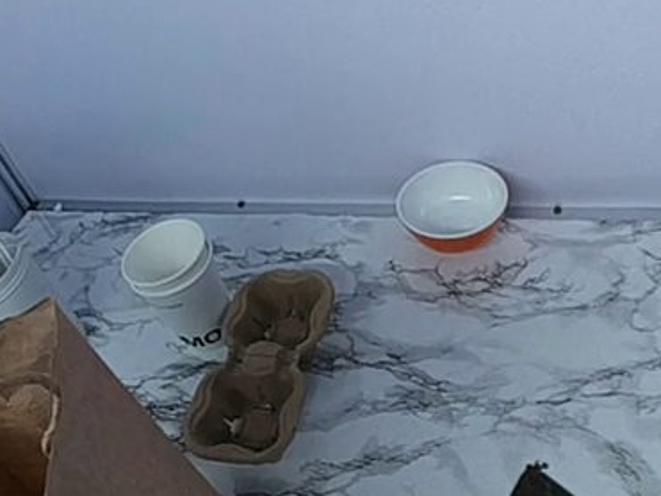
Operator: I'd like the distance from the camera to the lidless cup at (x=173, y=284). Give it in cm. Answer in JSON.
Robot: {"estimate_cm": 54.9}
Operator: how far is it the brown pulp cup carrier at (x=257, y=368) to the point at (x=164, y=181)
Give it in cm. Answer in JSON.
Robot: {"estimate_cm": 40.1}
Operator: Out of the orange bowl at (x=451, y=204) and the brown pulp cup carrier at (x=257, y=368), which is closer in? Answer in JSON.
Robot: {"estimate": "brown pulp cup carrier"}
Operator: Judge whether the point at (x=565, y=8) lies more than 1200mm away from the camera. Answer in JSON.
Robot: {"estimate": false}
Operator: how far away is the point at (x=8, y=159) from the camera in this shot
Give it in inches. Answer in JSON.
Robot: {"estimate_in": 36.8}
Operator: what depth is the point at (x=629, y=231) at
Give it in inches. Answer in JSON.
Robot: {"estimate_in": 23.9}
